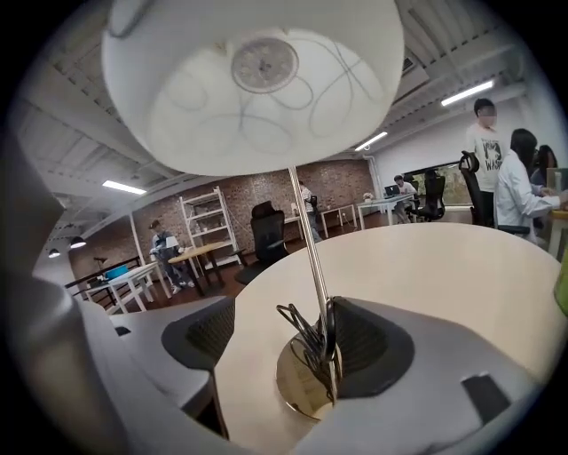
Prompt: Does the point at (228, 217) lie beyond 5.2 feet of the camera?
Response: Yes.

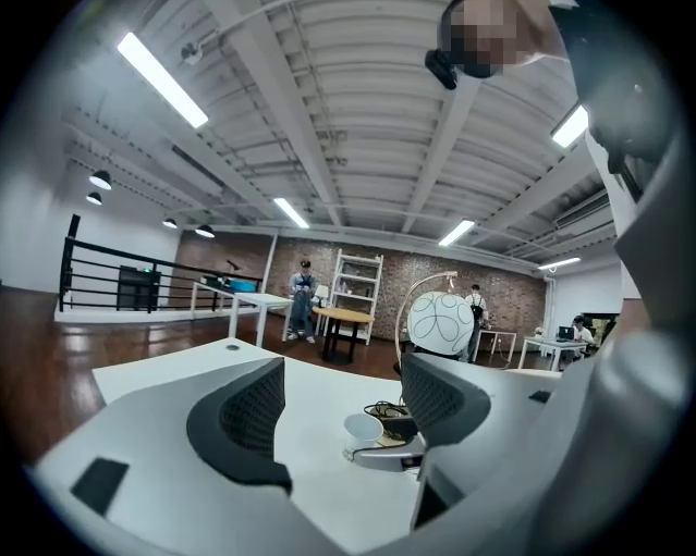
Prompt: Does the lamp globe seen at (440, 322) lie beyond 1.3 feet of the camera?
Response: No.

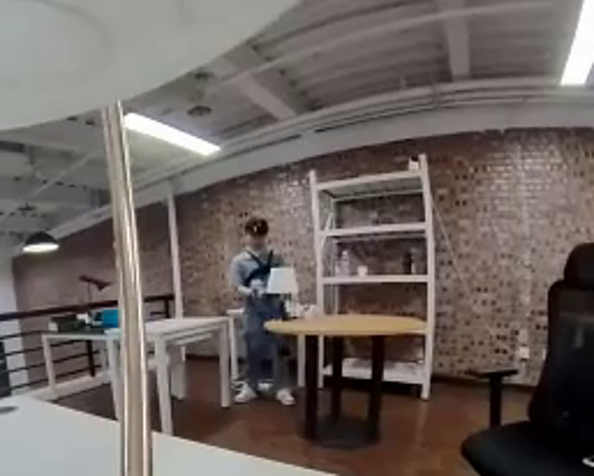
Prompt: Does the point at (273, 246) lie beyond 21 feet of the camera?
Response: No.

